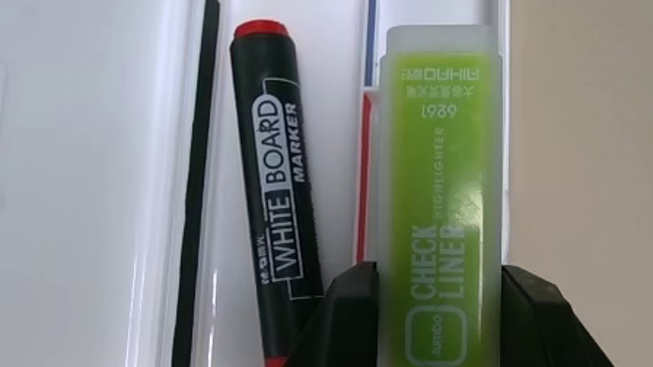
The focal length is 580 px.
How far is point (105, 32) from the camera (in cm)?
14.7
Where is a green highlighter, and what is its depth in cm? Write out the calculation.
Position in the image: (440, 155)
Endpoints: (379, 269), (500, 270)
Apparent size = √((500 − 379)² + (270 − 269)²) = 121 px
True size ≈ 2.3 cm
Distance = focal length × true size ÷ apparent size = 580 × 2.3 ÷ 121 = 11.0 cm
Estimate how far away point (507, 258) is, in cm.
15.7
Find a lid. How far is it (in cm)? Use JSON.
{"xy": [61, 41], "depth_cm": 13.9}
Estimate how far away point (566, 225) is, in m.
0.157
